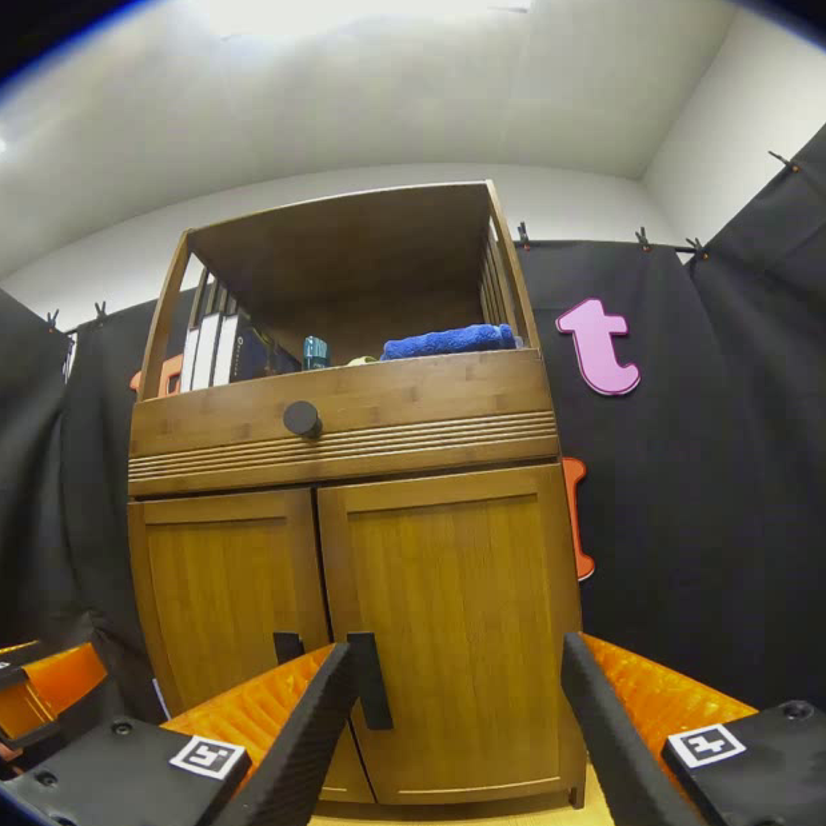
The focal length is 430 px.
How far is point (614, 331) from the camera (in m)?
1.036
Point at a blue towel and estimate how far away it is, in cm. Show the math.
Location: (482, 335)
Edges: (385, 346), (512, 335)
Span in the image = sqrt((512 - 385)^2 + (346 - 335)^2) = 127 px
Real span: about 17.6 cm
Depth = focal length * real span / span in the image = 430 * 17.6 / 127 = 59.6 cm
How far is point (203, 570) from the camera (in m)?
0.446
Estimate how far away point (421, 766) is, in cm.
40.3
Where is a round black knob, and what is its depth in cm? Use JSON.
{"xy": [304, 426], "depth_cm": 45.1}
